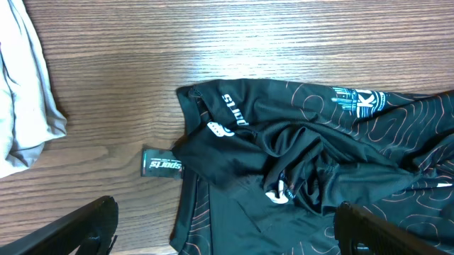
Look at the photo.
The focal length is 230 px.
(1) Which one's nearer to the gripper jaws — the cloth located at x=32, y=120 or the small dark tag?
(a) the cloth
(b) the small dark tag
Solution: (b) the small dark tag
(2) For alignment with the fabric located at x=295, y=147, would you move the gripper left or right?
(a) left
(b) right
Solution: (b) right
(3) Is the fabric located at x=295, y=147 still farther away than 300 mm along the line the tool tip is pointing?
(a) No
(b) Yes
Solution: (a) No
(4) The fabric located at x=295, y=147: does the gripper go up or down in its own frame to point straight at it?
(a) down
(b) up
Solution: (a) down
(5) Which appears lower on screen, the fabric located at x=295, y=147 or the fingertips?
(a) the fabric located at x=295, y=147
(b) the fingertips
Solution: (b) the fingertips
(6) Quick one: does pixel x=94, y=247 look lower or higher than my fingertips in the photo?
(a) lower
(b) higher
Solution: (a) lower
